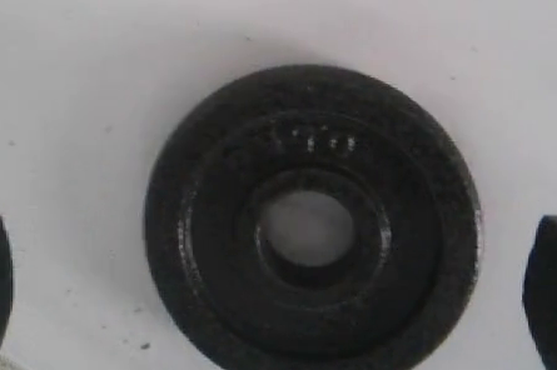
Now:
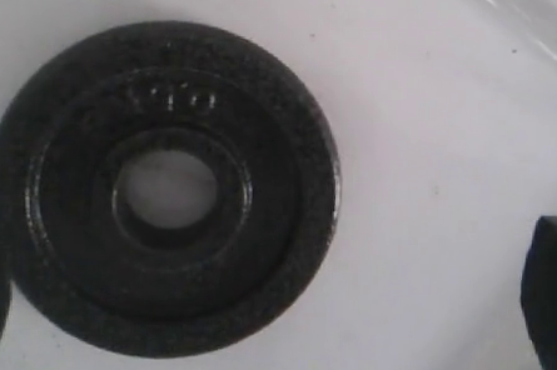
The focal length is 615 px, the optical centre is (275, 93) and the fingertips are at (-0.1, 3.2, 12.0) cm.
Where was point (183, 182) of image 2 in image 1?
[322, 222]
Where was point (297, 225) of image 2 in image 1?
[436, 274]
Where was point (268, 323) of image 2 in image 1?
out of view
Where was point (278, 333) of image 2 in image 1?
out of view
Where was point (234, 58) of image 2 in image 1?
[374, 102]
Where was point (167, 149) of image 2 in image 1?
[306, 189]
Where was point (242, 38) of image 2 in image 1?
[381, 82]
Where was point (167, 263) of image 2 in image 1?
[306, 301]
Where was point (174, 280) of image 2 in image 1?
[313, 319]
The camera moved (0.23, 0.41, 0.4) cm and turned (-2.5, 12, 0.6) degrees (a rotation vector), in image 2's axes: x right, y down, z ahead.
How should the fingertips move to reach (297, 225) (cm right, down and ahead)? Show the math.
Match in image 1: (436, 274)
Lens distortion: small, but the parallax is too slight for a reliable depth
Estimated depth ≈ 16.9 cm
Right of the camera = (x - centre x) * depth / focal length = (297 - 275) * 16.9 / 615 = 0.6 cm
Down from the camera = (y - centre y) * depth / focal length = (225 - 93) * 16.9 / 615 = 3.6 cm
From the fingertips = (right, down, depth) - fingertips = (0.6, 3.6, 16.9) - (-0.1, 3.2, 12.0) = (0.7, 0.4, 4.9) cm
Between the fingers? no
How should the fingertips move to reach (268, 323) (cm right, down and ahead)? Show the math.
Match in image 1: out of view, so can't triangulate
Estimated depth ≈ 17.2 cm
Right of the camera = (x - centre x) * depth / focal length = (268 - 275) * 17.2 / 615 = -0.2 cm
Down from the camera = (y - centre y) * depth / focal length = (323 - 93) * 17.2 / 615 = 6.4 cm
From the fingertips = (right, down, depth) - fingertips = (-0.2, 6.4, 17.2) - (-0.1, 3.2, 12.0) = (-0.1, 3.2, 5.2) cm
Between the fingers? no
